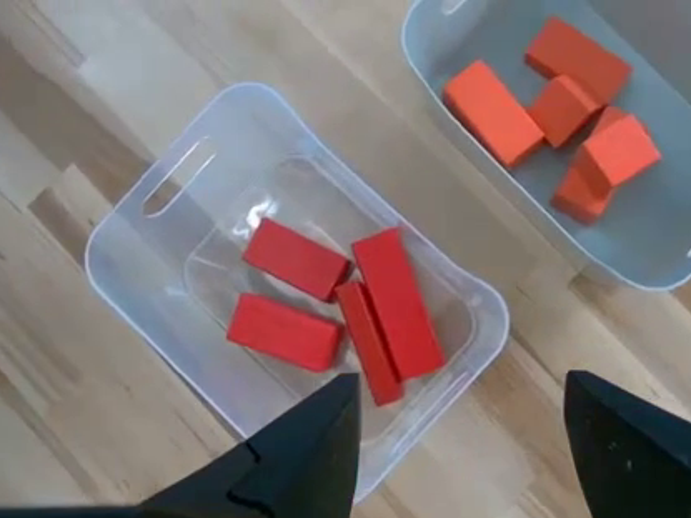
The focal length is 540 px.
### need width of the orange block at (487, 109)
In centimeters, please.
Around 3.2 cm

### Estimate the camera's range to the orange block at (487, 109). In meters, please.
Around 0.319 m

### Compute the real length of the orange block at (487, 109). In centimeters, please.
Around 6.4 cm

